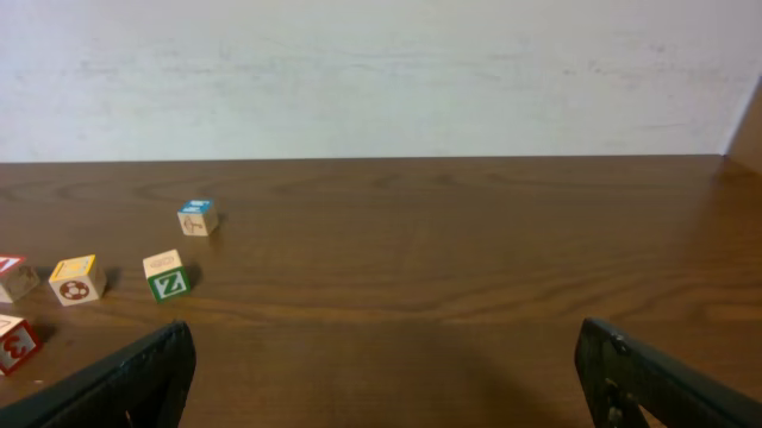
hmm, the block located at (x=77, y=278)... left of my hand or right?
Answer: left
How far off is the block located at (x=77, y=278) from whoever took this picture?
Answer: 34 centimetres
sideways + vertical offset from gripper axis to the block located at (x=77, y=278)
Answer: left: 26 centimetres and down: 12 centimetres
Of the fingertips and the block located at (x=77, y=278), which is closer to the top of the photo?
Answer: the block located at (x=77, y=278)
